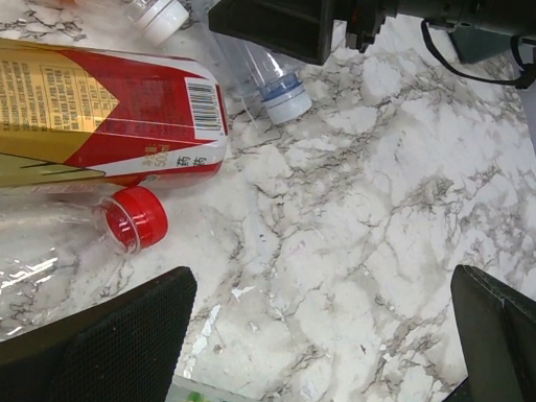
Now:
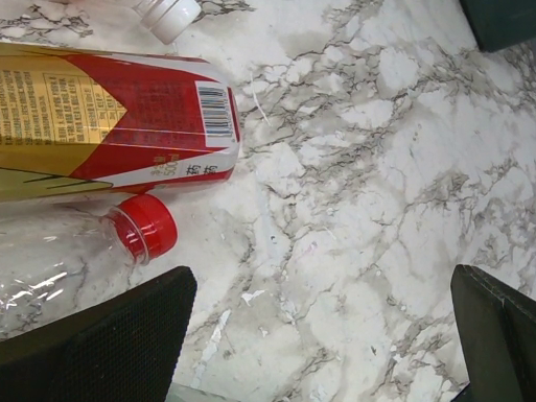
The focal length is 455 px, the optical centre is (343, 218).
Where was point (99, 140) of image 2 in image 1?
[93, 129]
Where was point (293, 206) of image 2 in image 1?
[281, 205]
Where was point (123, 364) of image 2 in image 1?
on the gripper
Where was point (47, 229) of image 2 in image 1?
[41, 217]
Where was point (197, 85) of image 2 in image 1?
[187, 81]
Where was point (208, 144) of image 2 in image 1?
[197, 137]
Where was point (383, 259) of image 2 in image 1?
[371, 259]
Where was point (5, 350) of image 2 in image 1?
on the gripper
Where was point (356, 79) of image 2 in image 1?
[341, 87]
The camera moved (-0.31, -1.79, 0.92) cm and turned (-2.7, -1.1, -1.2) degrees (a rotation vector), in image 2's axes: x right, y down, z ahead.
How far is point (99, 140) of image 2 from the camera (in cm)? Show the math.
Match in image 1: (93, 129)
Lens distortion: small
Corrected for the turn = (93, 129) rotated by (2.7, 1.1, 1.2) degrees = (104, 102)
Shift in y = 102 − 140 = -38 px
Pixels from centre = 102 − 218 = -116 px
Depth = (focal length × move down − pixels from centre × move ahead) / shift = (455 × (-1.79) − (-116) × 0.92) / (-38) = (-814.45 − (-106.72)) / (-38) = -707.73 / (-38) = 18.6 cm
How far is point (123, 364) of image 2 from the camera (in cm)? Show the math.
Match in image 1: it moves with the camera, so can't triangulate
Depth by eye ≈ 9.9 cm
